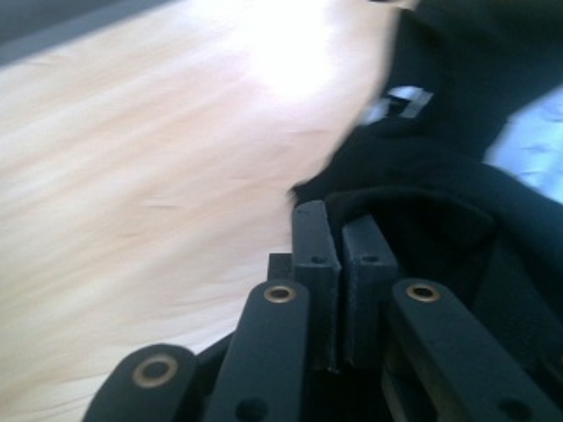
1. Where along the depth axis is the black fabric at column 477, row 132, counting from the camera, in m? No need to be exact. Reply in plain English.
From the lens, the black fabric at column 477, row 132 is about 0.22 m away.
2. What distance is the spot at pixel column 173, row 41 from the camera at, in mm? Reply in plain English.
In this image, the depth of the spot at pixel column 173, row 41 is roughly 292 mm.
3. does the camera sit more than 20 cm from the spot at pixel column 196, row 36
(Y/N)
Y
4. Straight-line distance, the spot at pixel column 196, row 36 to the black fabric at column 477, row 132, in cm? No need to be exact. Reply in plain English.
The segment joining the spot at pixel column 196, row 36 and the black fabric at column 477, row 132 has a length of 21 cm.
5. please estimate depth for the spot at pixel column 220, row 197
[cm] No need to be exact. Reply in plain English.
From where the picture was taken, the spot at pixel column 220, row 197 is about 22 cm away.
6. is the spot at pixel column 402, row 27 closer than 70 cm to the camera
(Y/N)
Y
